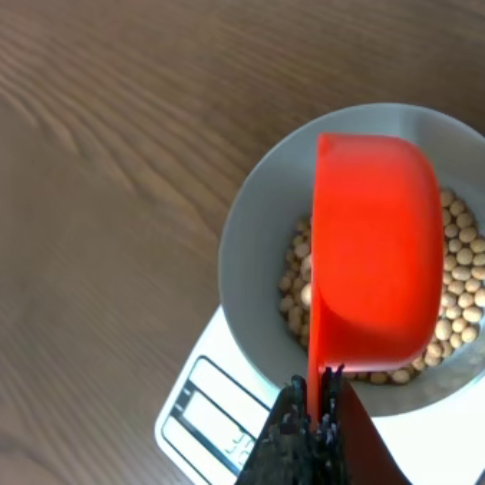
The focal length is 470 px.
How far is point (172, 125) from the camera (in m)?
0.34
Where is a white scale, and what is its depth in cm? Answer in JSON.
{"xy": [213, 415], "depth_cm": 25.1}
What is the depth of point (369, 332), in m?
0.10
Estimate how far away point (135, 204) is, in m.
0.33
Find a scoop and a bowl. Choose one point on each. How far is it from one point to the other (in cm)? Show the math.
Scoop: pixel (379, 230), depth ≈ 9.8 cm
Bowl: pixel (273, 201), depth ≈ 21.1 cm
Difference in the image plane ≈ 3.5 cm
Depth difference = 21.1 − 9.8 = 11.3 cm
Straight-line distance = √(difference in the image plane² + depth difference²) = √(3.5² + 11.3²) = 11.8 cm
